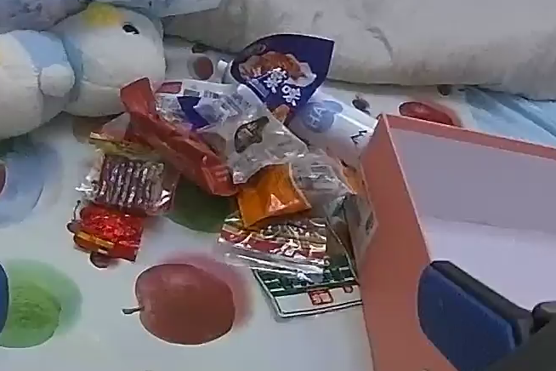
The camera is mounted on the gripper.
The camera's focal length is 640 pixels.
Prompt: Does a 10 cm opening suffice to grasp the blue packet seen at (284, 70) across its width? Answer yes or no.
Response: Yes

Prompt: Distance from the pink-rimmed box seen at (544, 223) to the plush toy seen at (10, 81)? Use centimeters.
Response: 60.3 cm

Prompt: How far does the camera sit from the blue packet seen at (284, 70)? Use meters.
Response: 0.679 m

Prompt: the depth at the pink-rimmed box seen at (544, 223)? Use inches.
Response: 26.4 in

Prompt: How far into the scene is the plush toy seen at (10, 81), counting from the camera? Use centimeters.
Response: 55.6 cm

